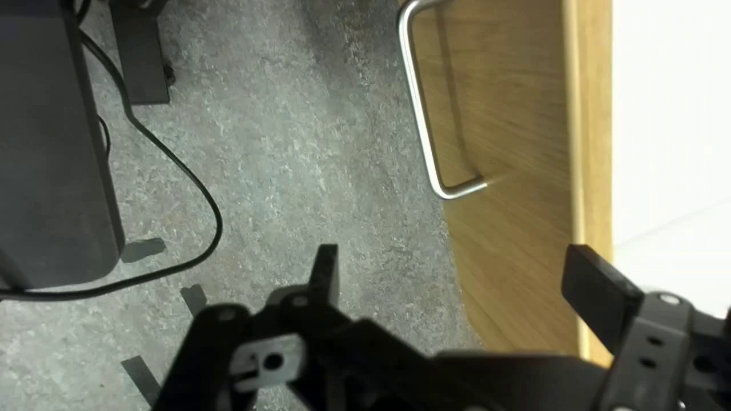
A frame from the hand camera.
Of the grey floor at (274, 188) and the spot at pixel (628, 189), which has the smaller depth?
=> the spot at pixel (628, 189)
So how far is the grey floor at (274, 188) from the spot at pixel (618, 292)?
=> around 93.2 cm
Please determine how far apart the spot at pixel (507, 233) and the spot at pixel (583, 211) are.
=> around 7.2 cm
